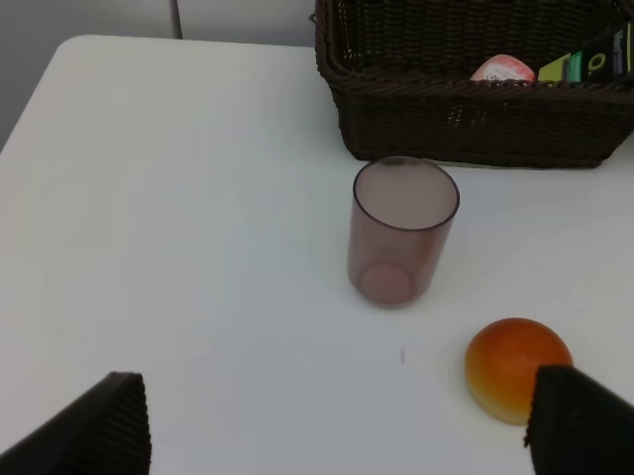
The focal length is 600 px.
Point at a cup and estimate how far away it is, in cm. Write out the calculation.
Position in the image: (406, 202)
Endpoints: (398, 305), (408, 158)
Apparent size = sqrt((408 - 398)^2 + (305 - 158)^2) = 147 px
Actual size: about 10.9 cm
Depth = focal length * actual size / apparent size = 600 * 10.9 / 147 = 44.5 cm
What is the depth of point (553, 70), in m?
0.55
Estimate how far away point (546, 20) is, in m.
0.61
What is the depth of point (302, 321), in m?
0.45
